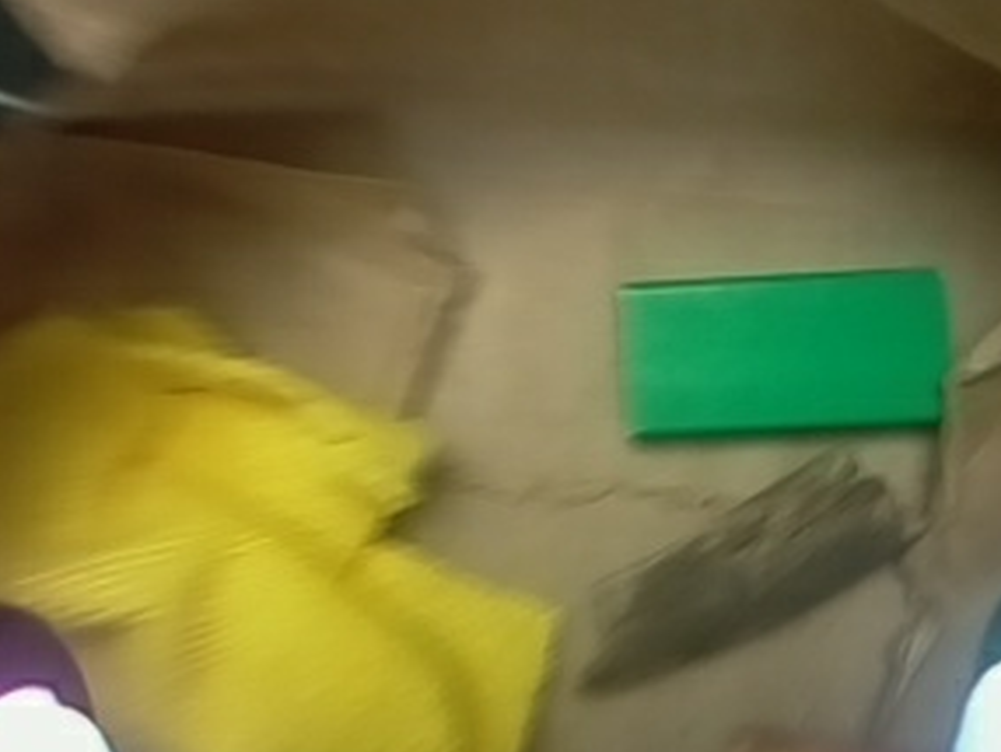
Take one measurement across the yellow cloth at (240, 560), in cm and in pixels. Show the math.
Real size ~ 6.4 cm
Edge pixels: (131, 723), (347, 404)
Size in pixels = sqrt((347 - 131)**2 + (723 - 404)**2) = 385 px
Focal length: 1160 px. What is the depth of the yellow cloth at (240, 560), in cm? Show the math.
Distance from the camera = focal length * real size / size in pixels = 1160 * 6.4 / 385 = 19.3 cm
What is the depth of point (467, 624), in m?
0.210
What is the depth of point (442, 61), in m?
0.215
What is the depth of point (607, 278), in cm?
22.8
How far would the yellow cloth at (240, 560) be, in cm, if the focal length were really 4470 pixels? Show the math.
Distance from the camera = focal length * real size / size in pixels = 4470 * 6.4 / 385 = 74.3 cm
